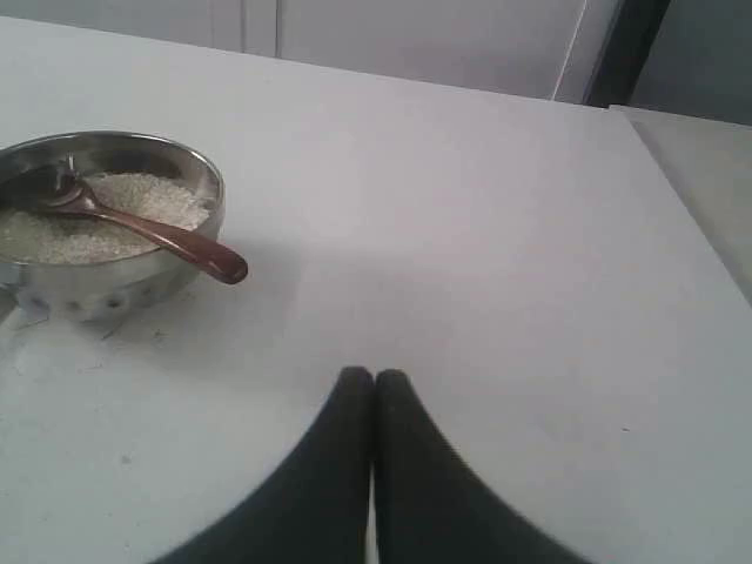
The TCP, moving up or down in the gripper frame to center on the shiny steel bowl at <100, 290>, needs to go 0.053 meters down.
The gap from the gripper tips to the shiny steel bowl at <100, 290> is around 0.237 meters.
